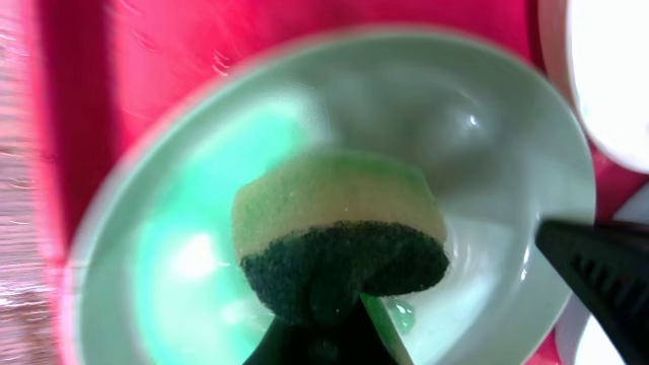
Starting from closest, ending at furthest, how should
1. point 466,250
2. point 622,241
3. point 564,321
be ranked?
1. point 622,241
2. point 466,250
3. point 564,321

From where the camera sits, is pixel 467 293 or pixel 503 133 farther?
pixel 467 293

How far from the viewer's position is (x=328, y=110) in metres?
0.097

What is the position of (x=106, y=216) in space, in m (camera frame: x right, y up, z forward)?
(-0.060, -0.009, 0.090)

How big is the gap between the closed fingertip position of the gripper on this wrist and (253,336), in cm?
4.5

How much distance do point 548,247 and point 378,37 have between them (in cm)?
11.2

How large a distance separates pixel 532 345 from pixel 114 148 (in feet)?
0.606

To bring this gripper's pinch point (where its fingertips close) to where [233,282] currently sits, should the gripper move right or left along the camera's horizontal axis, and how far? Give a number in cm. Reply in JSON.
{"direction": "left", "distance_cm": 3.1}

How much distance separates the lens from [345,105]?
9.8cm

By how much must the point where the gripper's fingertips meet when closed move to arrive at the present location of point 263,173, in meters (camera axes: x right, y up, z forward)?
(-0.018, 0.037, 0.005)

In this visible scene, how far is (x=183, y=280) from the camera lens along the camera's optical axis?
108mm

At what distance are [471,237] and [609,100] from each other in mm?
75

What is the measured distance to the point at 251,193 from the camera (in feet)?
0.328

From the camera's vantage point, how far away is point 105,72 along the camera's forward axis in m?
0.084

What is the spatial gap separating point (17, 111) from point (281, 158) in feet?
0.227

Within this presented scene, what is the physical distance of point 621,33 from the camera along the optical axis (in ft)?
0.385

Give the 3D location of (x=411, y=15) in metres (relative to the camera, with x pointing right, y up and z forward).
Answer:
(0.026, 0.051, 0.100)

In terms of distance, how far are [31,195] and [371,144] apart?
101 mm

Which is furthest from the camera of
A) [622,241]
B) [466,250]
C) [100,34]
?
[466,250]

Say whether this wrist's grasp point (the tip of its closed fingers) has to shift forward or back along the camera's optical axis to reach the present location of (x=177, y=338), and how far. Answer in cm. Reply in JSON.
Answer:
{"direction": "forward", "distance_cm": 1.9}

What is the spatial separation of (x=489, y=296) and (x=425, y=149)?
8.9 cm

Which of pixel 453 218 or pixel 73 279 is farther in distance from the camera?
pixel 453 218

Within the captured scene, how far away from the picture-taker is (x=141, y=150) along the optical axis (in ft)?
0.306

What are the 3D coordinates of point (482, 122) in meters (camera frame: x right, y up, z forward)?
(0.055, 0.022, 0.115)

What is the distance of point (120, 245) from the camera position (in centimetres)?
9.5

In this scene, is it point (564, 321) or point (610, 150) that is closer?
point (610, 150)

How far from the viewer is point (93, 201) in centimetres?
9.2
